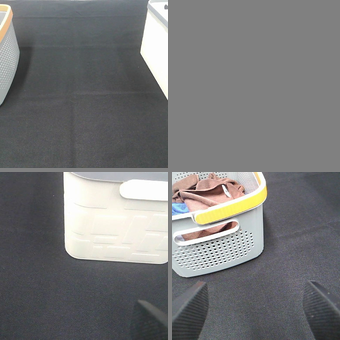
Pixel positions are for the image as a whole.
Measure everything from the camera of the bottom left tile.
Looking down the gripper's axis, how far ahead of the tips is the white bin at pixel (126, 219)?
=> 220 mm.
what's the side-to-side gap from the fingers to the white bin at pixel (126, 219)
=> Right 101 mm.
